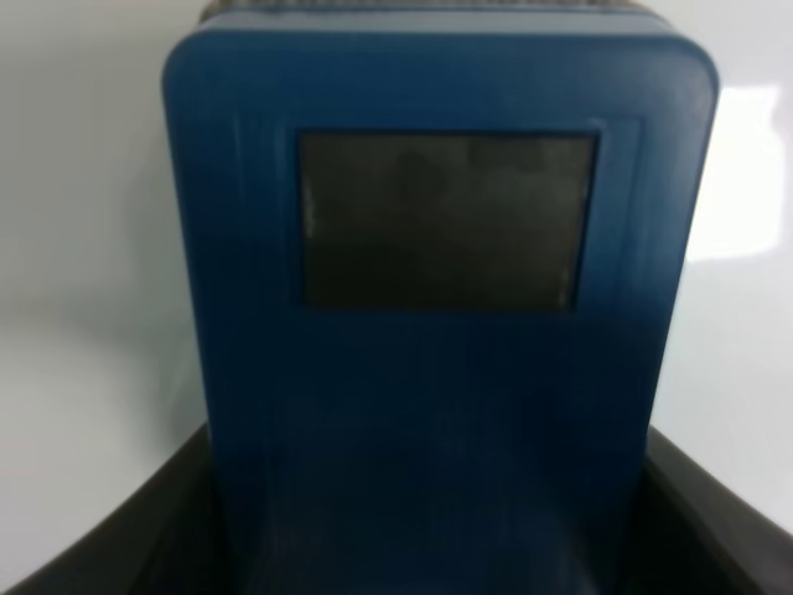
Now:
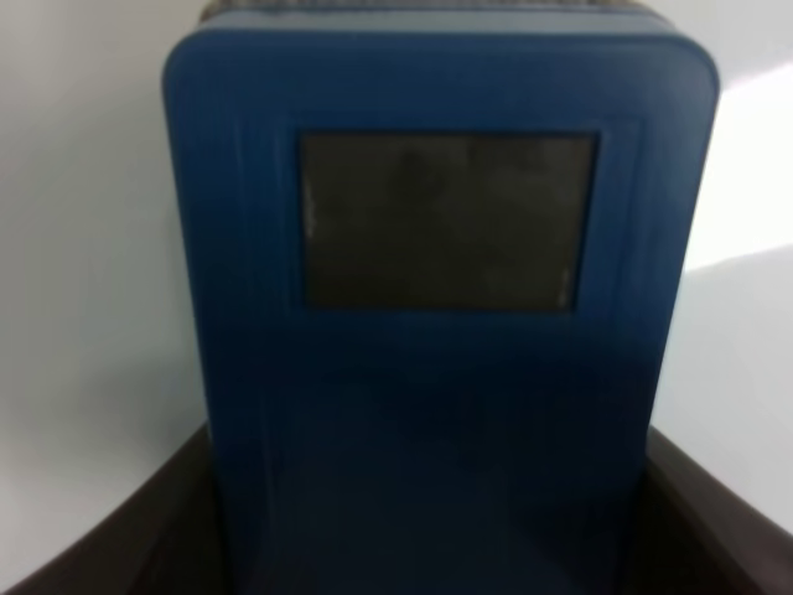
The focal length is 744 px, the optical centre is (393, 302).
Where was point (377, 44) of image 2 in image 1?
moved
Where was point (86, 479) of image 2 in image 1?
[154, 322]
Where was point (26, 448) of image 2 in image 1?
[100, 281]
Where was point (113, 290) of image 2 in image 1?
hidden
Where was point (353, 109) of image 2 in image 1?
moved
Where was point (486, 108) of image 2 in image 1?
moved
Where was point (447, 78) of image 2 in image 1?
moved
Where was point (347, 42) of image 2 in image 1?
moved
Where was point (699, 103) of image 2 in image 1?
moved
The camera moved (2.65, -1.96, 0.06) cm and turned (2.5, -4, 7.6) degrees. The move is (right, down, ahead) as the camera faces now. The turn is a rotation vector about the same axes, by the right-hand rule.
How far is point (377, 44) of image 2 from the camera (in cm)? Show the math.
In image 1: it moved, so can't triangulate
Depth ≈ 7.2 cm
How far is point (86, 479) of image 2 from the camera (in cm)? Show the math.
In image 1: (154, 322)
Lens distortion: small
Corrected for the turn = (154, 322) rotated by (-2.5, 4, -7.6) degrees = (216, 381)
Parallax in x = 216 - 86 = 130 px
Pixels from centre = 216 - 393 = -177 px
Depth = (focal length × move right - pixels from centre × move ahead) / parallax = (744 × 2.65 - (-177) × 0.06) / 130 = (1971.6 - (-10.62)) / 130 = 1982.22 / 130 = 15.2 cm
